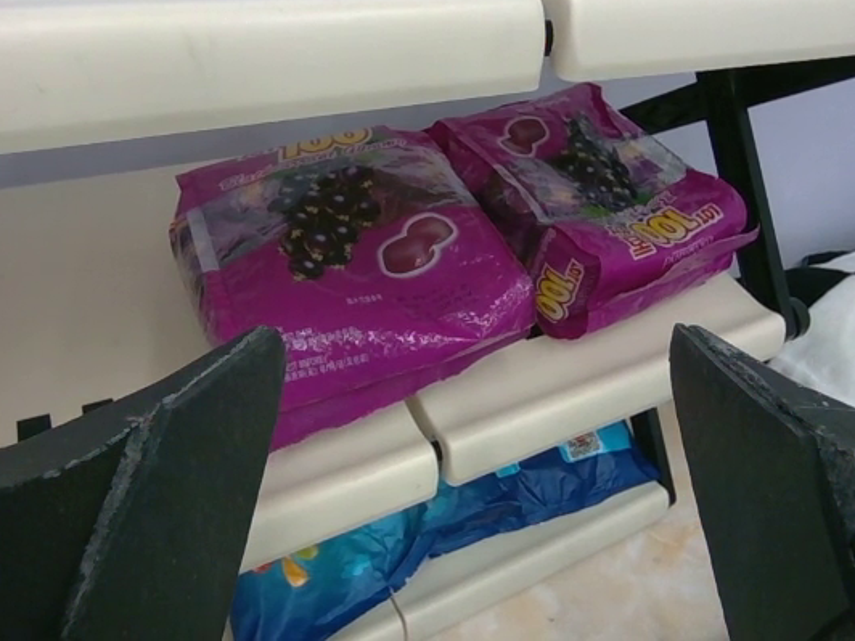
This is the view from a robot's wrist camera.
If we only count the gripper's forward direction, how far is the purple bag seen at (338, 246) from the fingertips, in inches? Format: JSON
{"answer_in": 4.6}

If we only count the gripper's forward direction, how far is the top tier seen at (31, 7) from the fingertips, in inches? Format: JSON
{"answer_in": 1.4}

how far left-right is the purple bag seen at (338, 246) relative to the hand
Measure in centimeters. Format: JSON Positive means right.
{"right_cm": -6.0}

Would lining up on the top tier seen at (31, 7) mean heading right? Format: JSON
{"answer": false}

